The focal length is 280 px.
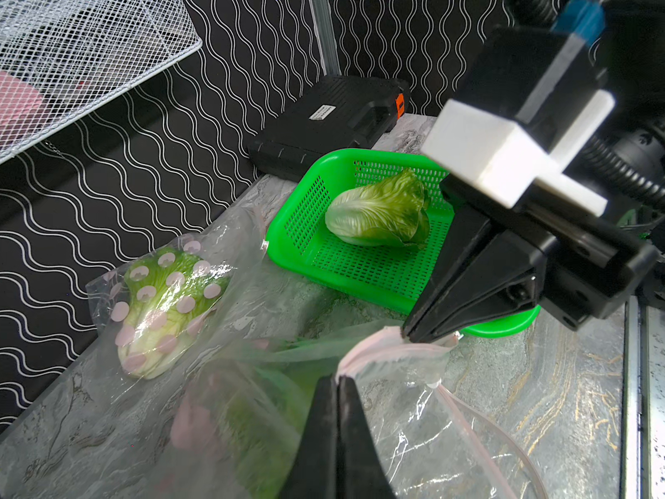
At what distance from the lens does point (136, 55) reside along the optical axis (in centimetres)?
35.2

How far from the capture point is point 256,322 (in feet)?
1.545

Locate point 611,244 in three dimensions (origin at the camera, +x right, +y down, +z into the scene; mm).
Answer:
(127, -2, 123)

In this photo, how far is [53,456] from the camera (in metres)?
0.417

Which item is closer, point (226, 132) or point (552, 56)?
point (552, 56)

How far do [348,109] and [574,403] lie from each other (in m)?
0.650

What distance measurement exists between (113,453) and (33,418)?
173 mm

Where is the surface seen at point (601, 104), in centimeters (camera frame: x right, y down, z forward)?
(9.4, -4.7, 9.3)

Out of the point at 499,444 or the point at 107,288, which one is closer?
the point at 499,444

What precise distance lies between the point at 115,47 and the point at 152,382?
1.436 feet

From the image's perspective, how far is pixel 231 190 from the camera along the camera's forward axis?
0.697 metres

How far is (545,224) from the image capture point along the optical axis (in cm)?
13.6

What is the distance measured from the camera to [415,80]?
2.382 feet

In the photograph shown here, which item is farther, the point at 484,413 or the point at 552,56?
the point at 484,413

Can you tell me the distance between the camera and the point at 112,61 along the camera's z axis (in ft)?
1.099

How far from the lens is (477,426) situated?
328 mm

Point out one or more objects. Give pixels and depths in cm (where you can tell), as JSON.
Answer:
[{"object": "zip-top bag", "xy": [258, 406]}, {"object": "green basket", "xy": [358, 263], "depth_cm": 49.3}]

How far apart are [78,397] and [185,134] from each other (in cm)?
46.3
